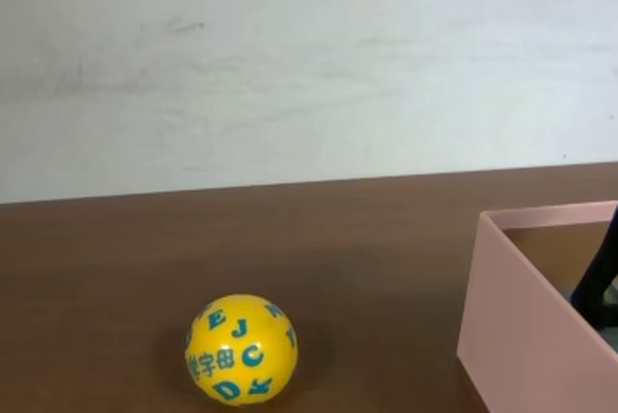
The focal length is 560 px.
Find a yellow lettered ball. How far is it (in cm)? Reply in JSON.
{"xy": [240, 339], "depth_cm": 32.1}
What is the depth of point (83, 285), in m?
0.46
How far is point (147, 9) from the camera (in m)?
0.53
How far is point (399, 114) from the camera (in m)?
0.59
